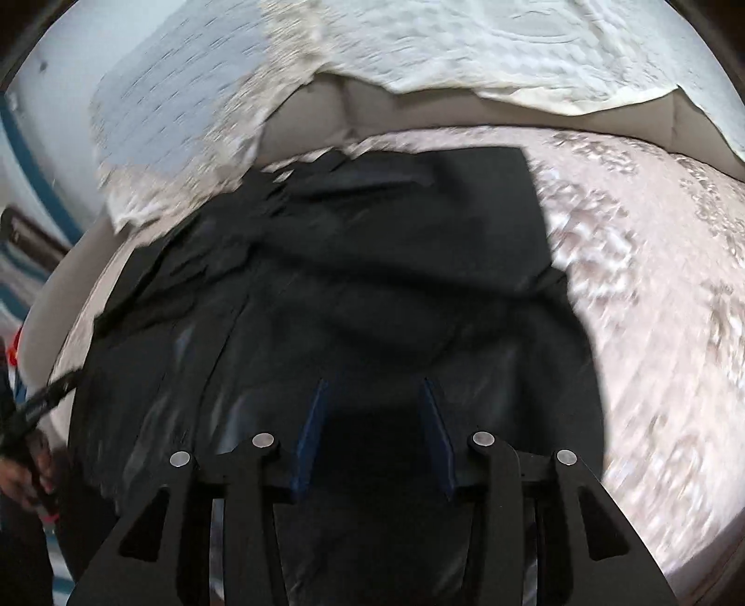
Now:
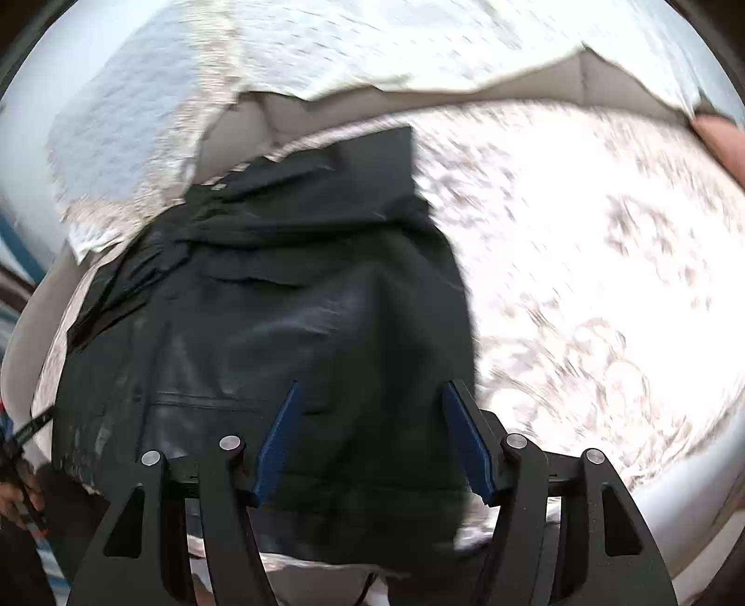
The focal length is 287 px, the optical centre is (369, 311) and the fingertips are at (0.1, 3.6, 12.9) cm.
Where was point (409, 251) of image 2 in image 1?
[552, 341]
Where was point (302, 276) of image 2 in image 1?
[408, 335]
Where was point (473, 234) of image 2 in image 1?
[600, 314]
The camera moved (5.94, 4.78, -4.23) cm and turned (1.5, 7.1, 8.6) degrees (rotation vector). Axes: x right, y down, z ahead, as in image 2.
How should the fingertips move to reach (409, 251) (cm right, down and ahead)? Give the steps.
Match in image 1: (552, 341)
Lens distortion: too large to triangulate
Depth by eye ≈ 18.7 cm
Right of the camera = (x − centre x) × depth ÷ focal length = (409 − 369) × 18.7 ÷ 287 = 2.6 cm
Down from the camera = (y − centre y) × depth ÷ focal length = (251 − 311) × 18.7 ÷ 287 = -3.9 cm
Offset = (right, down, depth) − fingertips = (2.6, -3.9, 18.7) − (0.1, 3.6, 12.9) = (2.5, -7.5, 5.8) cm
Is that point where the fingertips would close? no
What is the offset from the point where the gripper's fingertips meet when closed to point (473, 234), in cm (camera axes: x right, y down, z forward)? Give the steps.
Match in image 1: (600, 314)
Lens distortion: too large to triangulate
Depth by eye ≈ 21.7 cm
Right of the camera ≈ 8.4 cm
Down from the camera ≈ -6.3 cm
Offset = (right, down, depth) − fingertips = (8.4, -6.3, 21.7) − (0.1, 3.6, 12.9) = (8.3, -9.9, 8.8) cm
Is that point where the fingertips would close? no
